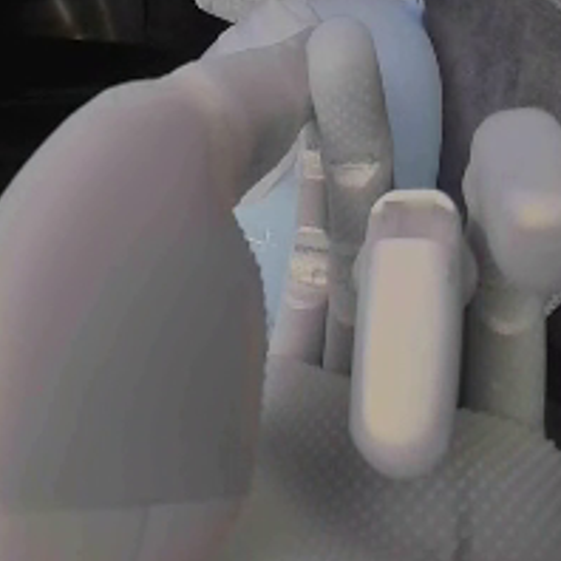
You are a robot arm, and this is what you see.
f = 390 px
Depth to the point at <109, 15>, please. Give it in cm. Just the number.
99.4

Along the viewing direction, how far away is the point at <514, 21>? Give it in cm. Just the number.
15.3

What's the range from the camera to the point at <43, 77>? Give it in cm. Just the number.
108.7

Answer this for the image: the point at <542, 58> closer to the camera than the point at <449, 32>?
yes

